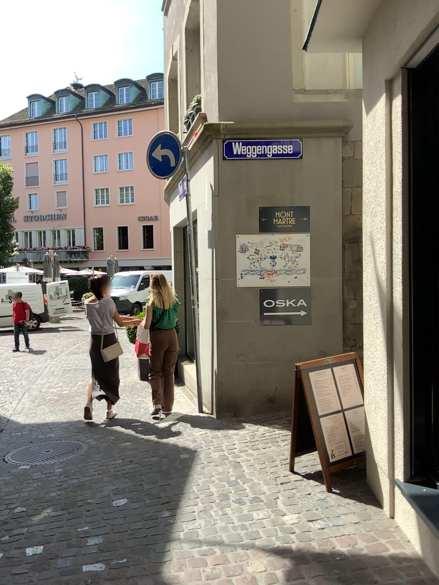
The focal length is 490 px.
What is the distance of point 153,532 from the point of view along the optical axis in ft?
9.16

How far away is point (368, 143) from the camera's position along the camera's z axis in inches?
119

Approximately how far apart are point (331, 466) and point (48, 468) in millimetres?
2234

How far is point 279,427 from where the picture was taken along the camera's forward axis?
4.82m

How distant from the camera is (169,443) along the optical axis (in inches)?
173

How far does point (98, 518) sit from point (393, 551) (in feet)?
5.65

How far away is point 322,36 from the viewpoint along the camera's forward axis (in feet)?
10.7

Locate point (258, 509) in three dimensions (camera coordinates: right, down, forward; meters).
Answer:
(0.23, 1.34, 2.98)

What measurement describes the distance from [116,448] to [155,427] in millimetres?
655

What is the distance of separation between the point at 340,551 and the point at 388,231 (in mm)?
1746

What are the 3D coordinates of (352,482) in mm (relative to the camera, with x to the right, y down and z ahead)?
(887, 1290, 3271)

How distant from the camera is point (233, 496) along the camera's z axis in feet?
10.4

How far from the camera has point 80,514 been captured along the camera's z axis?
121 inches

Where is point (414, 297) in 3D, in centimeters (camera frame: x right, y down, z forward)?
(102, 3, 255)

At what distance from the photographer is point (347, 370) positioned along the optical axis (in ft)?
11.5

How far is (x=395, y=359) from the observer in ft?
8.85

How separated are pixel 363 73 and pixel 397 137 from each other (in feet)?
2.27
